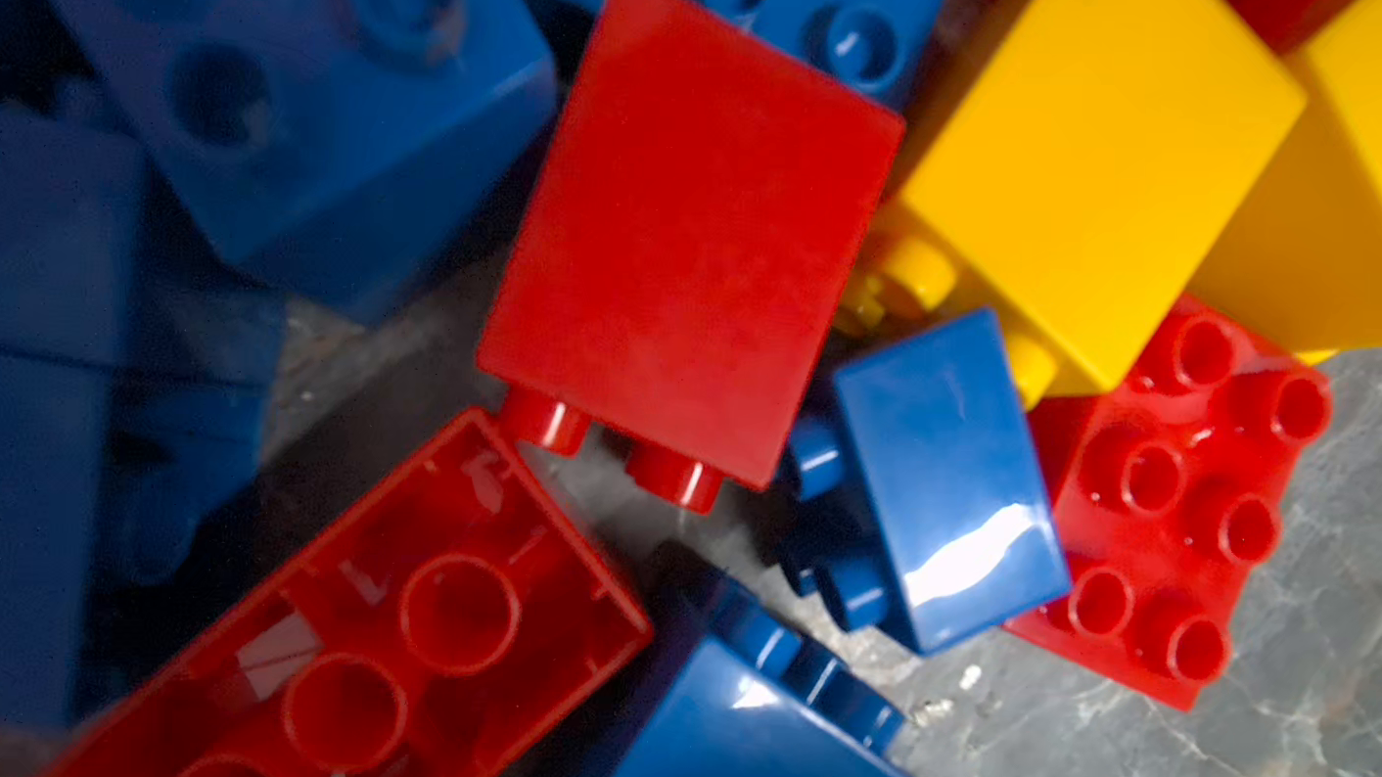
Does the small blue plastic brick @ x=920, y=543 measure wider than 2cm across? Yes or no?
yes

